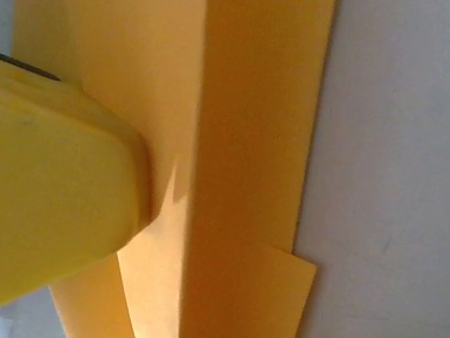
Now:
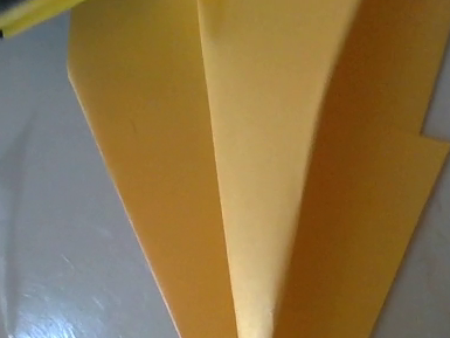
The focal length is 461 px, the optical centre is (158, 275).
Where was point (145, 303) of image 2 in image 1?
out of view
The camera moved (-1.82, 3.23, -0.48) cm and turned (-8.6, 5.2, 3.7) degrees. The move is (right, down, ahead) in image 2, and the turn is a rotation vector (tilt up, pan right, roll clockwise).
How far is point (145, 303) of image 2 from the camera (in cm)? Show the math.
Match in image 1: out of view, so can't triangulate
Depth by eye: about 14.1 cm
